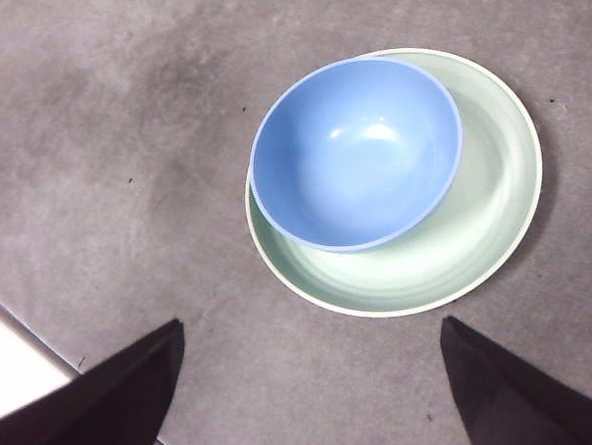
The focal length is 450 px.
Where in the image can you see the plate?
(484, 216)

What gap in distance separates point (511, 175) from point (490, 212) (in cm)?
2.8

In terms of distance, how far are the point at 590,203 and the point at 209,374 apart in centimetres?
27.6

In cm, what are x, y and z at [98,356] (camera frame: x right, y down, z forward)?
(-15.3, 10.4, 35.4)

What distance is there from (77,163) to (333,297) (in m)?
0.294

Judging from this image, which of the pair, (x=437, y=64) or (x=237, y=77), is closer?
(x=437, y=64)

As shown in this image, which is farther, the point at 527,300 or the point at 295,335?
the point at 295,335

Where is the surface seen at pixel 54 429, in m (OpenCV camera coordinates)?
(-0.039, 0.033, 0.074)

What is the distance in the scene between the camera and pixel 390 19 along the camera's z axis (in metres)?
0.381

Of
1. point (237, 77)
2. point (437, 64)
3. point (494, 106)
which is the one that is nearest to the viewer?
point (494, 106)

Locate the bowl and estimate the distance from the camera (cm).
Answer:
(354, 152), 34.3 cm

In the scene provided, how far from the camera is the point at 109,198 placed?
0.409 meters

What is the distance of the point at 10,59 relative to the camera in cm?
54.2

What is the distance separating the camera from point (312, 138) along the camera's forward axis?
341 mm

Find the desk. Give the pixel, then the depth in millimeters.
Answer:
(106, 136), 440 millimeters

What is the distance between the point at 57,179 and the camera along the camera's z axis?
441 millimetres

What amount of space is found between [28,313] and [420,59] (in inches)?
15.07

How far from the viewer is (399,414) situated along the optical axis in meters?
0.269

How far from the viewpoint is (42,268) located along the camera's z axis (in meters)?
0.406

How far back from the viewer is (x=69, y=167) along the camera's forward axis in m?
0.441
